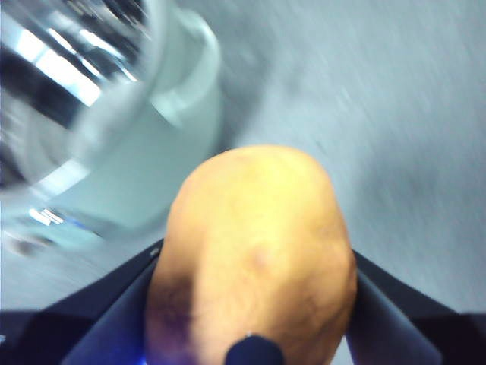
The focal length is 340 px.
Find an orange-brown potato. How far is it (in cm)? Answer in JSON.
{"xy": [257, 258], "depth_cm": 7.7}
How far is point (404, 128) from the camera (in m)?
0.305
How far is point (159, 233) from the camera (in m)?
0.341
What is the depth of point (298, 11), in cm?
37.2
